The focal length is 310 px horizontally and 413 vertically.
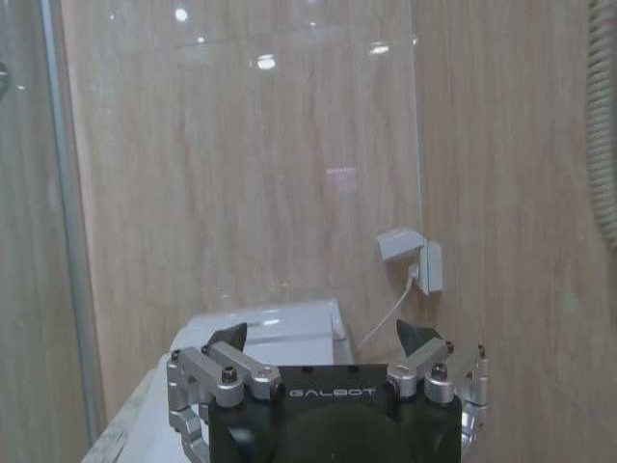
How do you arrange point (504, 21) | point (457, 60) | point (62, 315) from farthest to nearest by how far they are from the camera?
point (62, 315) → point (457, 60) → point (504, 21)

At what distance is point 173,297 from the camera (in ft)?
3.197

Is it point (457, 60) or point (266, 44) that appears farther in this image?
point (266, 44)

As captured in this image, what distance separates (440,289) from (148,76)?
0.998 m

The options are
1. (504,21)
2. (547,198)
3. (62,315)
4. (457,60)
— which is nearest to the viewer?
(547,198)

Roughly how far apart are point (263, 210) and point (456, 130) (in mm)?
560

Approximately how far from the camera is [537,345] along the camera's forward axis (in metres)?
0.468

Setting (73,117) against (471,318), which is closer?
(471,318)

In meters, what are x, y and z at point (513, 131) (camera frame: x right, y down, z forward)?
(0.326, -0.127, 0.494)

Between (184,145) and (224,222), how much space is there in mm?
221

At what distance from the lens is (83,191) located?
3.255 feet

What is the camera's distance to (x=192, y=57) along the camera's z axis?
95.6 centimetres

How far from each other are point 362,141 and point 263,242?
0.381 m

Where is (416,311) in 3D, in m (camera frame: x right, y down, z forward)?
(0.313, 0.165, 0.914)

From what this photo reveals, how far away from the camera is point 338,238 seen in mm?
945

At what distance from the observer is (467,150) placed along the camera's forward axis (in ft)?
2.180

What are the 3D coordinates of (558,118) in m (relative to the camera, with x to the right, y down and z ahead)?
(0.320, -0.115, 0.395)

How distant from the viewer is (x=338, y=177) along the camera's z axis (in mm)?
943

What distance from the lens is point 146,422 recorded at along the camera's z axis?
22.03 inches

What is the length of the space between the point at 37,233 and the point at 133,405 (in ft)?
1.749

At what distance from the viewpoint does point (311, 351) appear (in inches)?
24.12

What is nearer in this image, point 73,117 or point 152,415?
point 152,415

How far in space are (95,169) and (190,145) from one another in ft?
1.041
